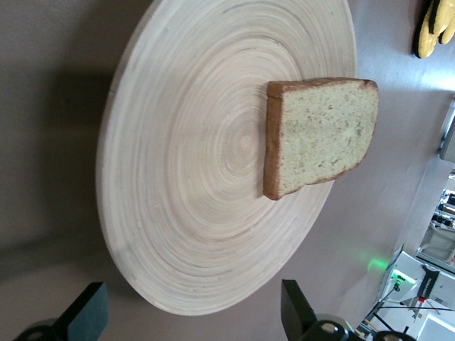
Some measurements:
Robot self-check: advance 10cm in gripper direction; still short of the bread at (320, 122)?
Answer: yes
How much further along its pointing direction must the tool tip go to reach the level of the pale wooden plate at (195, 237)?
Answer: 0.089m
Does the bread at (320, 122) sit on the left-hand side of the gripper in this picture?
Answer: no
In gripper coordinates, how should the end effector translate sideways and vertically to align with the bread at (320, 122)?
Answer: right by 0.116m, then up by 0.103m
